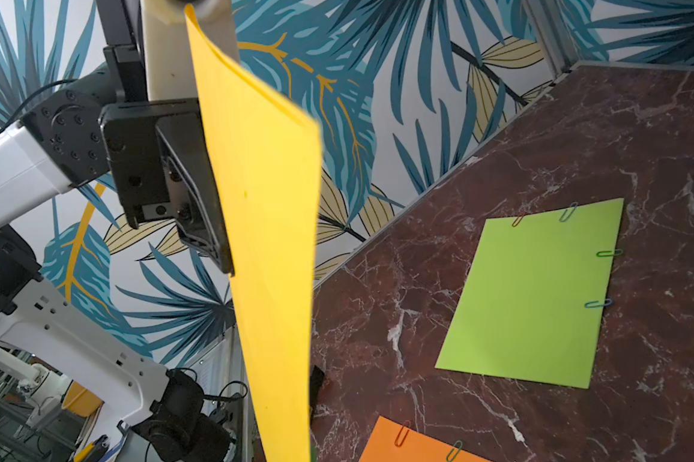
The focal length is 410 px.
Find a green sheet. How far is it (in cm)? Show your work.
Location: (534, 296)
Endpoints: (470, 268), (606, 302)
Size in the image = sqrt((606 - 470)**2 + (302 - 268)**2) = 140 px
Actual size ~ 15.1 cm
Depth = focal length * actual size / size in the image = 410 * 15.1 / 140 = 44.2 cm
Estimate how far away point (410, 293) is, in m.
0.561
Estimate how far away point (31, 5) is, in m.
0.584
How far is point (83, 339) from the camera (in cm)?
45.9
